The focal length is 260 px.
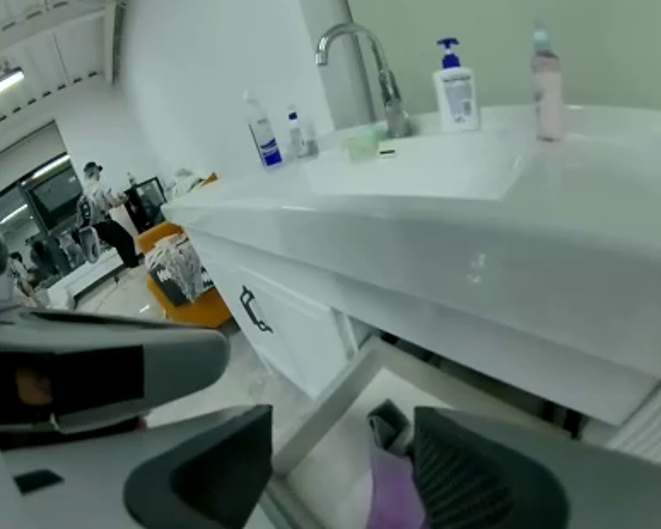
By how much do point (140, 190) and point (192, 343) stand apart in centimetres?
395.5

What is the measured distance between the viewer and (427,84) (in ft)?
2.01

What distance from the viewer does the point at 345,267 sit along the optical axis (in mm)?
158

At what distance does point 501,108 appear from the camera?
39.4cm

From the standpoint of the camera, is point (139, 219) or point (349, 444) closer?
point (349, 444)

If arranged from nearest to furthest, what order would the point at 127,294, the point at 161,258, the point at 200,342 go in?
the point at 200,342 < the point at 161,258 < the point at 127,294

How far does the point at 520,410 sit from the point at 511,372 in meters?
0.10

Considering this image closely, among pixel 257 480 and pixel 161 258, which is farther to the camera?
pixel 161 258

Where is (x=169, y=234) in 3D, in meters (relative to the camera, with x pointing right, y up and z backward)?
(-1.438, 0.278, -2.110)

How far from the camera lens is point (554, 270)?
6.9cm

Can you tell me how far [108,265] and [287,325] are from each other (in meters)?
4.36

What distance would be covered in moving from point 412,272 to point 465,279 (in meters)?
0.03

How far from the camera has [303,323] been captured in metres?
0.39

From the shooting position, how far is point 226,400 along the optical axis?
0.99m

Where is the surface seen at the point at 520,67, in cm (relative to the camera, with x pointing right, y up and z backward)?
(43.4, 46.9, -43.3)

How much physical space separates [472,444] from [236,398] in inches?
45.47

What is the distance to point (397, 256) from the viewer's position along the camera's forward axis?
122 millimetres

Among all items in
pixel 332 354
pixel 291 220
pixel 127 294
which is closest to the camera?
pixel 291 220

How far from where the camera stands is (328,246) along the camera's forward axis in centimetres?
16.0

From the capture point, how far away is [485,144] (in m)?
0.37

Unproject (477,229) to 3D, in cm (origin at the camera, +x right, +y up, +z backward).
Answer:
(5.3, 1.3, -8.5)

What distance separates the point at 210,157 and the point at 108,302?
2.37 metres

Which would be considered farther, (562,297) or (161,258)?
(161,258)
